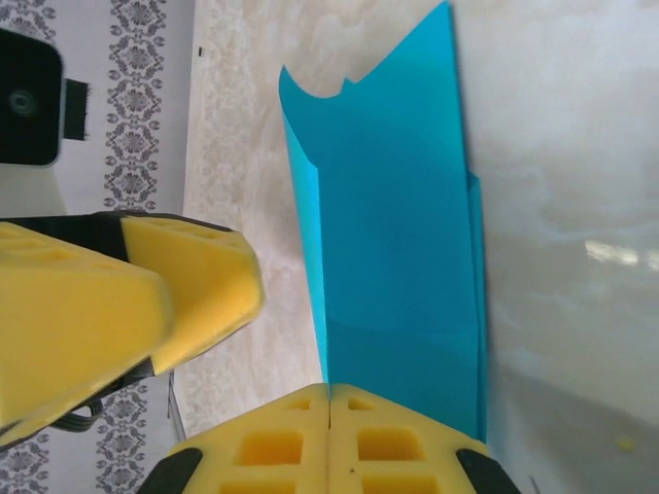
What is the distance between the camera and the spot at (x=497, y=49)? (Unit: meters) 0.11m
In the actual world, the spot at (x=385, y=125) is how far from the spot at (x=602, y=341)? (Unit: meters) 0.08m
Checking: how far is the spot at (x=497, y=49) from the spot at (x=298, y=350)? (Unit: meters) 0.16m
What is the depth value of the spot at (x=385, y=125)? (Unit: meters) 0.12m
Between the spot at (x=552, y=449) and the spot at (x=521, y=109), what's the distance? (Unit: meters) 0.08m
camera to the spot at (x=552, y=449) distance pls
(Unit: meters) 0.09m
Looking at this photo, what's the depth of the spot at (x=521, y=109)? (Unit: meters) 0.10m
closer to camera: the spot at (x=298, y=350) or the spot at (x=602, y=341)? the spot at (x=602, y=341)
